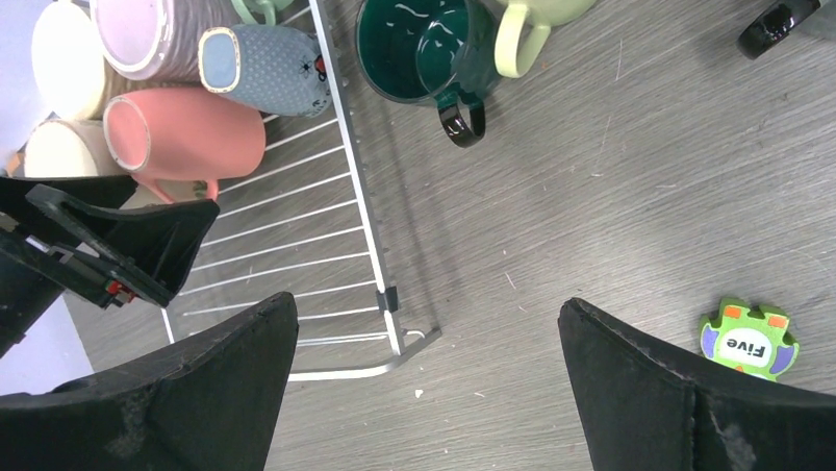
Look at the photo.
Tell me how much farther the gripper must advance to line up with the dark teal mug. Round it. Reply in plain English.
Around 0.28 meters to go.

